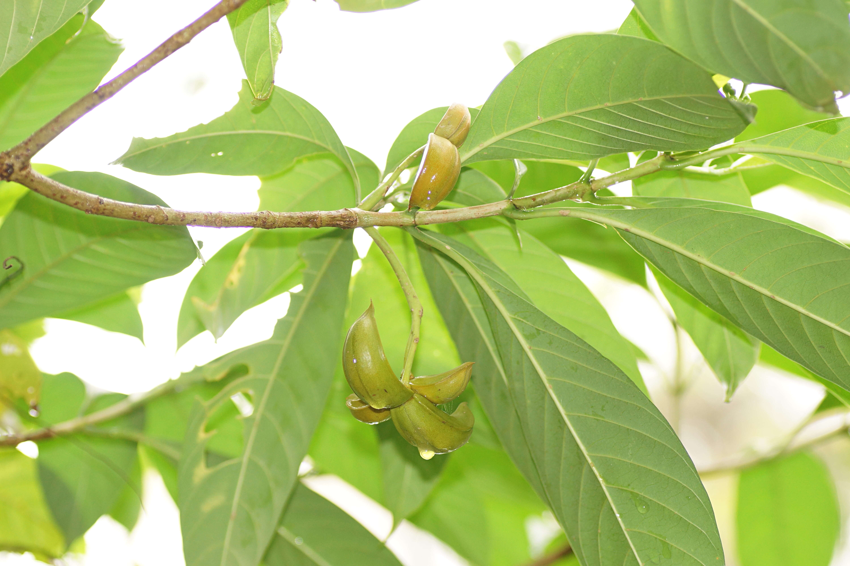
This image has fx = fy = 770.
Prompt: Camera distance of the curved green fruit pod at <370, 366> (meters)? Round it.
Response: Estimated at 0.33 meters.

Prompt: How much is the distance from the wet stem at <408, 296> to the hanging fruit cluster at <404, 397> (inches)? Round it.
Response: Somewhere around 2 inches.

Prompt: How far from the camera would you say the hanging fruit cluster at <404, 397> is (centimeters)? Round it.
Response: Estimated at 34 centimeters.

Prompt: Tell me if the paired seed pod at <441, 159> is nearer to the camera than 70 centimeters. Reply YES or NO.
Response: YES

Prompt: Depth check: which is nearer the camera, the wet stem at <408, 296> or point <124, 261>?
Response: That's the wet stem at <408, 296>.

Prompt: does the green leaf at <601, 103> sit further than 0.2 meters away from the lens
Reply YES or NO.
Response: YES

